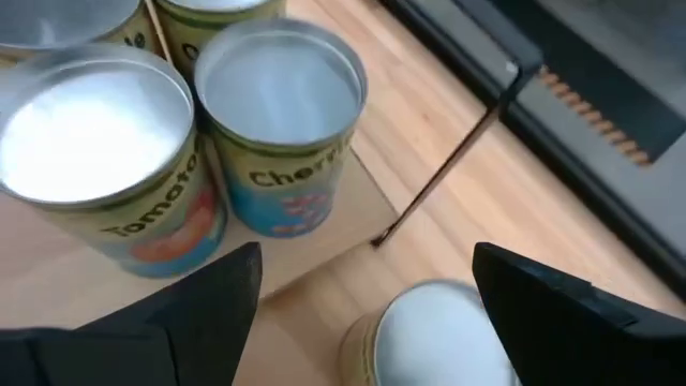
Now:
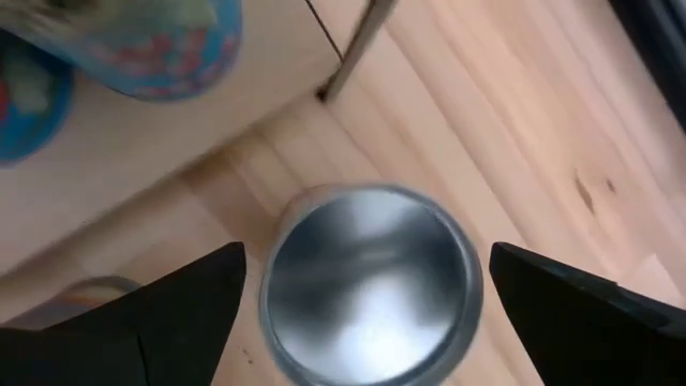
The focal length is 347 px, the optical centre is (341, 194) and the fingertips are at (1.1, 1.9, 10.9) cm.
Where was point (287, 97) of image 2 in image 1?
[360, 239]
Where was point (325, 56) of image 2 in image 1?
[382, 214]
